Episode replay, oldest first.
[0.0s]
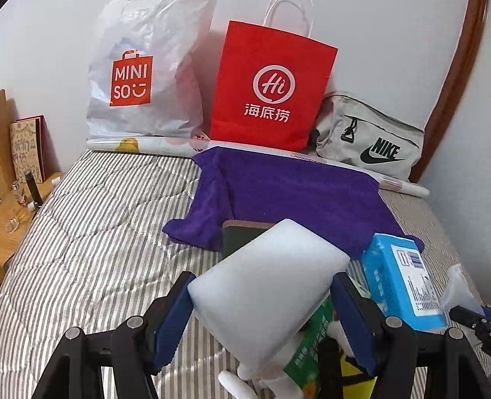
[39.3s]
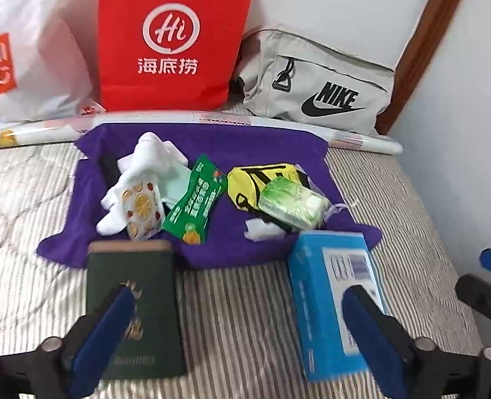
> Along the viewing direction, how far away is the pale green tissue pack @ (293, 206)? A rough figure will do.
About 31cm.
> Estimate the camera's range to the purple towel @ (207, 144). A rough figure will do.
The purple towel @ (207, 144) sits about 40cm away.
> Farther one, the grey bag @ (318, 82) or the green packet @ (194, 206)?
The grey bag, it's more distant.
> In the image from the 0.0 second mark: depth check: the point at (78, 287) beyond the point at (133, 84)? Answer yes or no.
no
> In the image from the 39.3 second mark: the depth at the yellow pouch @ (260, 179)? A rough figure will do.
Looks like 36cm.
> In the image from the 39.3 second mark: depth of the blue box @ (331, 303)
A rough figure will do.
It's 24cm away.
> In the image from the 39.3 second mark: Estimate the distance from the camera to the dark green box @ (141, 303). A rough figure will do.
Roughly 19cm.
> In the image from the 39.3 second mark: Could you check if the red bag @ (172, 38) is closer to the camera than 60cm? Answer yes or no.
yes
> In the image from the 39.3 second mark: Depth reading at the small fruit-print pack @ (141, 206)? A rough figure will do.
26cm or so.
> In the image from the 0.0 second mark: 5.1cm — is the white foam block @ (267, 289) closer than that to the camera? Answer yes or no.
no
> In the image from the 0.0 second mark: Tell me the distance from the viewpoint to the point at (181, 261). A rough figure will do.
27cm, roughly.
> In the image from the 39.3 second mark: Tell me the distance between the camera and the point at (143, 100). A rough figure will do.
Looks like 42cm.
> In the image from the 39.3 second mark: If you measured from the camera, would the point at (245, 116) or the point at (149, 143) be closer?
The closer one is the point at (149, 143).
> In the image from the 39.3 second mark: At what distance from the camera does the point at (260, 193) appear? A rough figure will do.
I'd say 33cm.
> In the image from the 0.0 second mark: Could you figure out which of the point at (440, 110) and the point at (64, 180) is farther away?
Farther: the point at (440, 110)
